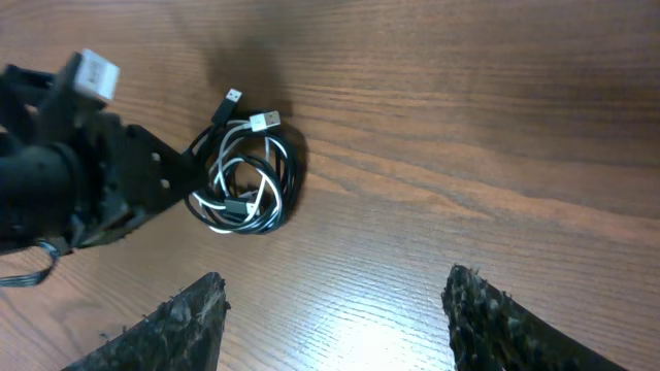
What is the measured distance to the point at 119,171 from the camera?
197 millimetres

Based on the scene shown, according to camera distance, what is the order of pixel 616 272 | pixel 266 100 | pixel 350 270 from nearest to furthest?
1. pixel 616 272
2. pixel 350 270
3. pixel 266 100

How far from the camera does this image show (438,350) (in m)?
0.236

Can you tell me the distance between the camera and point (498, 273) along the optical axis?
226mm

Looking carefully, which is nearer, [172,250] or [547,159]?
[547,159]

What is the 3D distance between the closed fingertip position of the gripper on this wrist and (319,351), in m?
0.206

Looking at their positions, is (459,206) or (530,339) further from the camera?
(459,206)

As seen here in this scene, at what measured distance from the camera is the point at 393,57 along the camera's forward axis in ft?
0.906

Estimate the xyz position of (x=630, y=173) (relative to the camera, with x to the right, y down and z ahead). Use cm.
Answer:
(18.6, -0.6, 20.3)

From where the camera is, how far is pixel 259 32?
340 millimetres

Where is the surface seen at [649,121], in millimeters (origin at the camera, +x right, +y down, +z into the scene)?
(196, -38, 202)

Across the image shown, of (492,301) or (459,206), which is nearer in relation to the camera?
(492,301)

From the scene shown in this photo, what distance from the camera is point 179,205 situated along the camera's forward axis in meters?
0.358

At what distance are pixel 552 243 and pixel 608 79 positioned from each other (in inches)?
4.38

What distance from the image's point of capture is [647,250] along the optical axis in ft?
0.642

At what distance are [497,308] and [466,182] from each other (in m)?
0.184

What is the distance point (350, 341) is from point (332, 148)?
0.158 m

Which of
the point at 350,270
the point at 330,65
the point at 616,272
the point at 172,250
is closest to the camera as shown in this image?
the point at 616,272

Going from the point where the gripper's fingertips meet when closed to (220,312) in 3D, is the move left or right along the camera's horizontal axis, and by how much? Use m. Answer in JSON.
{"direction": "left", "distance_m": 0.030}

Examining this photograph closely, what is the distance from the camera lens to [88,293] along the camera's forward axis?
0.405 metres

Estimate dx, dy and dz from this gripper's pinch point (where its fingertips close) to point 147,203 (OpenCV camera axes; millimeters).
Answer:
(-112, -23, 114)

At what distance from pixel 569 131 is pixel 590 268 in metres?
0.088

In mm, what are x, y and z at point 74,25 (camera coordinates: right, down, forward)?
(-373, -235, 490)

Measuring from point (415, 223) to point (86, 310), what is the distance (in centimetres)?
40.9

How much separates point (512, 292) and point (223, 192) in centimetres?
25.1

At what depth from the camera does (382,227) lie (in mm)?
263

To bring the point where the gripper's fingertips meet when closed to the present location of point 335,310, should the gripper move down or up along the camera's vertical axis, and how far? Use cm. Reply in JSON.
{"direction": "down", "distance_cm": 6.8}
